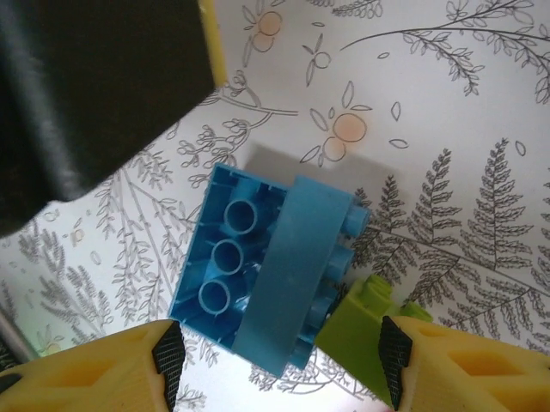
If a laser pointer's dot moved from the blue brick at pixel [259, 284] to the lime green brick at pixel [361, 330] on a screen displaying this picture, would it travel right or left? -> right
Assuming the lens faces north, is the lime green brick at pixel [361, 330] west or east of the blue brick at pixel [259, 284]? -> east
